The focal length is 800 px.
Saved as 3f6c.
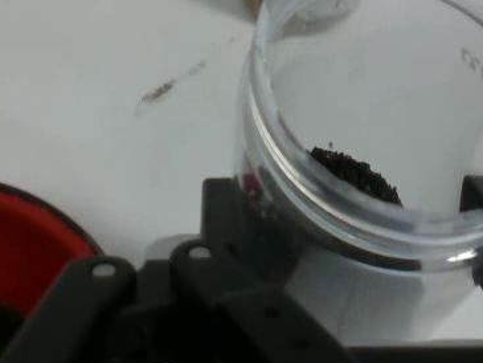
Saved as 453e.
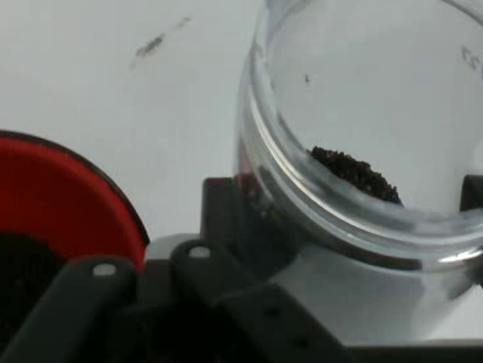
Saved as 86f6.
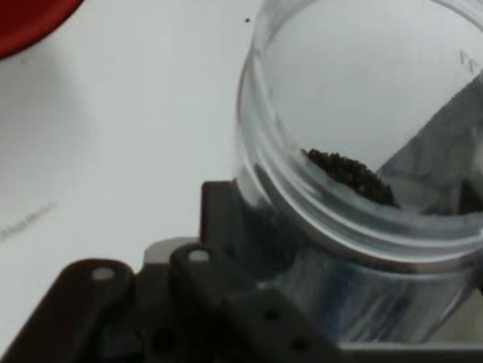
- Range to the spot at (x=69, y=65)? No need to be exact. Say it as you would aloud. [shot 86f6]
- Three hundred eighty-one millimetres.
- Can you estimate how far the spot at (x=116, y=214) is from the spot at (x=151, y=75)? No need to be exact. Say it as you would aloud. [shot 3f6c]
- Seventy-eight millimetres.
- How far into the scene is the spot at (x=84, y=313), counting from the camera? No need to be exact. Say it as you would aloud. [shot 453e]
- One hundred twenty-eight millimetres.
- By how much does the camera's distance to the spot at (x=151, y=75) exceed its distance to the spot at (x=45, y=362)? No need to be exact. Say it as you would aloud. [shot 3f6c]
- Two hundred ninety-seven millimetres.
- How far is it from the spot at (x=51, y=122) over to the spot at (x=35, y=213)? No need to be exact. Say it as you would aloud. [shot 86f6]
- Forty-four millimetres.
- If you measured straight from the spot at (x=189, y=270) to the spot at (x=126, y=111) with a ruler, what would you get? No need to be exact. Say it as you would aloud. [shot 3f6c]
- Two hundred seventy-two millimetres.
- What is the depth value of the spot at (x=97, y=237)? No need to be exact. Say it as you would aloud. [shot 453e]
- Three hundred eighty-three millimetres.
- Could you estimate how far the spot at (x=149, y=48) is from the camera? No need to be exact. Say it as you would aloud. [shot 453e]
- Four hundred fifty-eight millimetres.
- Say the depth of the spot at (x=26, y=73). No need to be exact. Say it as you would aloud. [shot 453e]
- Four hundred forty-one millimetres.
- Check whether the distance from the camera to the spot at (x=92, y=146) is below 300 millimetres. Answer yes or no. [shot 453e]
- No.
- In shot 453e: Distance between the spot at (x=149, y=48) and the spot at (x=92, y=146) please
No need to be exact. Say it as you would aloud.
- Sixty-nine millimetres.
